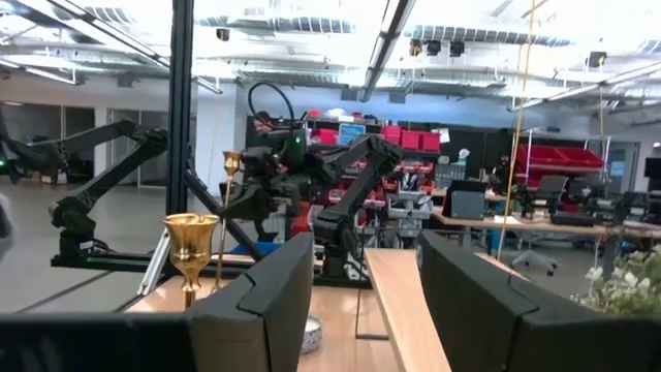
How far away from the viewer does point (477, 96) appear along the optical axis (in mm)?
4429

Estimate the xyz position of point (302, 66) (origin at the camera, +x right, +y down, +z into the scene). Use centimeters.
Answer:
(-38.2, -155.0, 427.5)

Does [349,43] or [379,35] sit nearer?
[379,35]

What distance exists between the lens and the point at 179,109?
0.715m

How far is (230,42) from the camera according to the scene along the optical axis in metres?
4.028

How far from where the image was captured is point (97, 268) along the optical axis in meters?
0.747

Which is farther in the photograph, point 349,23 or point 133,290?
point 349,23

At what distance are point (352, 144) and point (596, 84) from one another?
4581 millimetres

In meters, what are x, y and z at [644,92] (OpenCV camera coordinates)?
(3.795, -1.151, 4.007)

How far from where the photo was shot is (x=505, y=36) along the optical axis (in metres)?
3.444

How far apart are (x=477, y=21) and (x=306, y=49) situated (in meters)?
1.929

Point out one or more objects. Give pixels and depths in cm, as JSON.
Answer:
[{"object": "gold cup", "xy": [191, 237], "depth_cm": 19.8}]

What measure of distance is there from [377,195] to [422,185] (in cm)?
32.9

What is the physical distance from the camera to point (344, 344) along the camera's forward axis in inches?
20.18

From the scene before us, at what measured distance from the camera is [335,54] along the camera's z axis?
13.340 feet

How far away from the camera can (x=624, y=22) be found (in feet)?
10.493

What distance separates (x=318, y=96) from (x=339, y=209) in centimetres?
402.7

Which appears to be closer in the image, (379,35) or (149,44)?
(379,35)
